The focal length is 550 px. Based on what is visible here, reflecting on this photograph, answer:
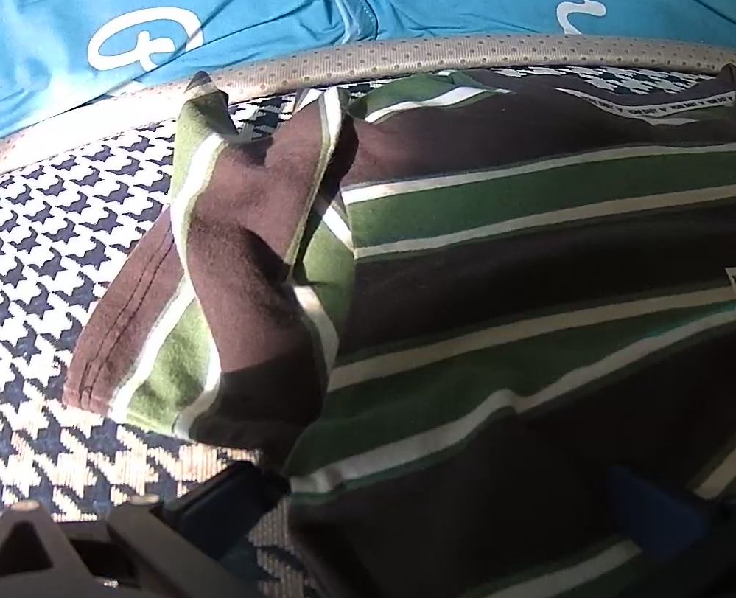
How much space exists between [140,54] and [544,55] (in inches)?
9.88

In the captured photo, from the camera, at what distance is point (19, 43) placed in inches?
11.29

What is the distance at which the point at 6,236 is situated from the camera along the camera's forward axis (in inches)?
9.68

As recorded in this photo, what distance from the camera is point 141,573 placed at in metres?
0.08

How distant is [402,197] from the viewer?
0.692 feet

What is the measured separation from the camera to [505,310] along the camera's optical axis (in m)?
0.17

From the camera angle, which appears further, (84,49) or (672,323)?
(84,49)

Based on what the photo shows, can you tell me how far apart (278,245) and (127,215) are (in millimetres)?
99

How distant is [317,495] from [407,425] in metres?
0.03

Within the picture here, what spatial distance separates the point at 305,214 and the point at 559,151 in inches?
4.47

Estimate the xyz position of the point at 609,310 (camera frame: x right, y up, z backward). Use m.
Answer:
(0.080, -0.003, -0.172)

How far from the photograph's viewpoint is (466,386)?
15.5 centimetres

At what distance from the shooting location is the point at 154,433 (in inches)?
6.43

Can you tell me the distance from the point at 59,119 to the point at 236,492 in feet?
0.99

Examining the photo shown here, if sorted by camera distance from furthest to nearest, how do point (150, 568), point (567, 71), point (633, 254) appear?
point (567, 71)
point (633, 254)
point (150, 568)

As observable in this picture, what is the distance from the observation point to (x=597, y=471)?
0.13 metres

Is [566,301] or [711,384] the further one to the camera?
[566,301]

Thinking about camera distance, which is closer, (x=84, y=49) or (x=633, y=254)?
(x=633, y=254)

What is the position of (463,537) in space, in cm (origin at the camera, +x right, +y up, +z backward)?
(2.2, -5.8, -12.4)

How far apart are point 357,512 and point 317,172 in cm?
12.3

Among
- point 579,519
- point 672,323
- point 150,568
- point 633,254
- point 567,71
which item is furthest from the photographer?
point 567,71

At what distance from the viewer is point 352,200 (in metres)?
0.21

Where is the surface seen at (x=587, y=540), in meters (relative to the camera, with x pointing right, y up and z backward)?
(0.055, -0.061, -0.122)
